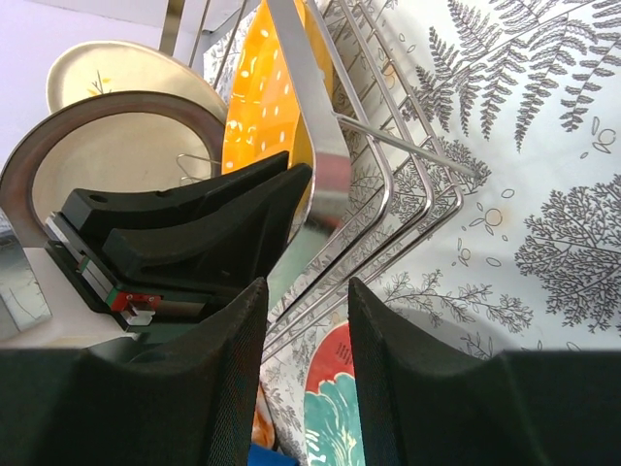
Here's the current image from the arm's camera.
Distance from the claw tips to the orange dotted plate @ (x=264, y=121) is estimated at 23 cm.
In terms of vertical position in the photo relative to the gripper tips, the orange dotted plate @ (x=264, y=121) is further up.
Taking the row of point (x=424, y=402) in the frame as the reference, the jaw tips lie above it.
